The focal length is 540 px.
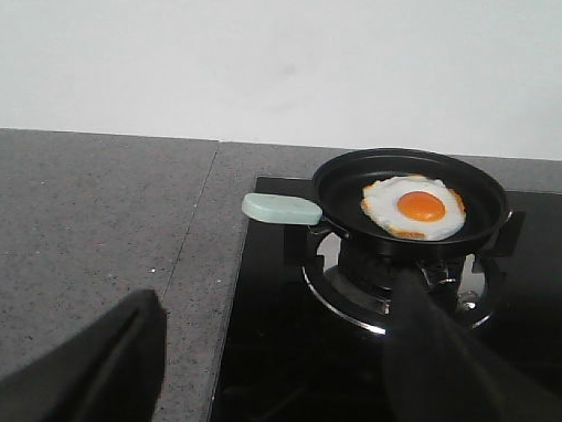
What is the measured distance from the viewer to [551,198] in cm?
63.4

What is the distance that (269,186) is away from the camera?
0.64 m

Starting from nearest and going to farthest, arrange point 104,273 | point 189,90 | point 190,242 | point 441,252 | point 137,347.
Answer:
1. point 137,347
2. point 441,252
3. point 104,273
4. point 190,242
5. point 189,90

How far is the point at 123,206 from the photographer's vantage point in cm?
59.8

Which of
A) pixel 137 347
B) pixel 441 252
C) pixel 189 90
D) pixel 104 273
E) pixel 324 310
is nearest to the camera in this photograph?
pixel 137 347

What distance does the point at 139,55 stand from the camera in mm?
684

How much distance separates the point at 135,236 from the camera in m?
0.55

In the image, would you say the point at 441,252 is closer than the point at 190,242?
Yes

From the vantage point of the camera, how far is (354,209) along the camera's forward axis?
0.47m

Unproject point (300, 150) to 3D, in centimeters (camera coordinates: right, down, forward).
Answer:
(2.7, -8.1, 72.7)

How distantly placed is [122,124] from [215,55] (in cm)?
16.7

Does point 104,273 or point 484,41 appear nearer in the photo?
point 104,273

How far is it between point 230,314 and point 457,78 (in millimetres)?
428

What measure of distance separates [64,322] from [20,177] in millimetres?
270

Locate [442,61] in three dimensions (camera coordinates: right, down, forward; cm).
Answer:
(19.9, -18.4, 66.6)

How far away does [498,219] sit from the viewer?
429 mm

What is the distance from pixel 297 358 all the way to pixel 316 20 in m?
0.41

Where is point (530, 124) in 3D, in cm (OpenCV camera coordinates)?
(32.6, -11.3, 70.8)

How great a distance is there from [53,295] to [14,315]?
0.03 metres

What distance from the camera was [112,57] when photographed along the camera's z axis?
688mm

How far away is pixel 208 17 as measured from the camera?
2.135 ft

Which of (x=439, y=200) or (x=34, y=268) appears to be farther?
(x=34, y=268)

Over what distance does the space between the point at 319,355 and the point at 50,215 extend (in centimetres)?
33.4
